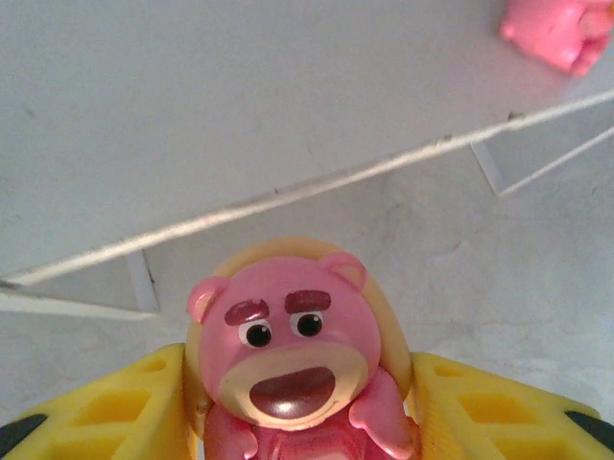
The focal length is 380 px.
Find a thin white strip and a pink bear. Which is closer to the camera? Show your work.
Thin white strip: pixel (26, 277), depth ≈ 10.4 cm
Pink bear: pixel (297, 383), depth ≈ 6.8 cm
Comparison: 6.8 < 10.4
Answer: pink bear
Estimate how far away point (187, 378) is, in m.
0.079
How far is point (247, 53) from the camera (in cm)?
12.6
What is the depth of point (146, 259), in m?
0.265
